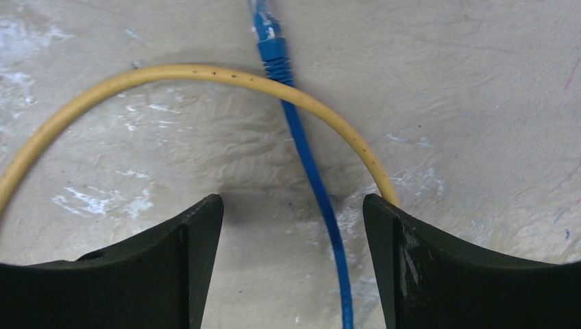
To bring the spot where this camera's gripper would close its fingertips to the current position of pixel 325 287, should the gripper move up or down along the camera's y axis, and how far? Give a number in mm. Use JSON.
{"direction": "down", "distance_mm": 45}

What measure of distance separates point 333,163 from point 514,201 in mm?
118

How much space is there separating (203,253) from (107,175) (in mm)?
67

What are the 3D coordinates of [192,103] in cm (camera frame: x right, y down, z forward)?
(-4.8, -3.0, 13.9)

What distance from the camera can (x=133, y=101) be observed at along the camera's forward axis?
135 mm

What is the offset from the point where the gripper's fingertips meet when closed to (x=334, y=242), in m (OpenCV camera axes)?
(0.023, 0.016, 0.020)

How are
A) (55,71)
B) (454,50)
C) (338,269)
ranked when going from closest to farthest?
(55,71)
(454,50)
(338,269)

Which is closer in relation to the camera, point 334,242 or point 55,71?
point 55,71

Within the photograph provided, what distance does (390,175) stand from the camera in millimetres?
163

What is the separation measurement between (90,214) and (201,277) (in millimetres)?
75

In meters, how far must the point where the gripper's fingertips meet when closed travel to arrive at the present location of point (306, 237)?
0.023

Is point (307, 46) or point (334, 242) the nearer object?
point (307, 46)

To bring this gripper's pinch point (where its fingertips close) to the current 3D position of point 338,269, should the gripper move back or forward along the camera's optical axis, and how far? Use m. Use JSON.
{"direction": "forward", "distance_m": 0.025}

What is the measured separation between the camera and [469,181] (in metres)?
0.171

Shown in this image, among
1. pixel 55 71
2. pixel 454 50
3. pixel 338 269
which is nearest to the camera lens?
pixel 55 71

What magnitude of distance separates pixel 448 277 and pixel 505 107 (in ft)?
0.441

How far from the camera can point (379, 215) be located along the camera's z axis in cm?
12.3

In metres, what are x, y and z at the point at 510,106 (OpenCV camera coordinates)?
(0.117, -0.034, 0.161)

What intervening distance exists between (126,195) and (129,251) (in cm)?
8.0

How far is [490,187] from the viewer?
17.4 centimetres

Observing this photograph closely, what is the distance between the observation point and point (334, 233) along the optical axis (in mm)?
166

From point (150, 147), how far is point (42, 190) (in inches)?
2.18

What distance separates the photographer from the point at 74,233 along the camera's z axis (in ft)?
0.487

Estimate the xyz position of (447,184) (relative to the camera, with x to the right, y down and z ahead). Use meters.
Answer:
(0.087, 0.009, 0.169)

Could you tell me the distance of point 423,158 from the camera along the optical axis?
0.163m

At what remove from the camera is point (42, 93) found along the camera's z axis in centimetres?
12.9

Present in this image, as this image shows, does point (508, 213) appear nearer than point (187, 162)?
No
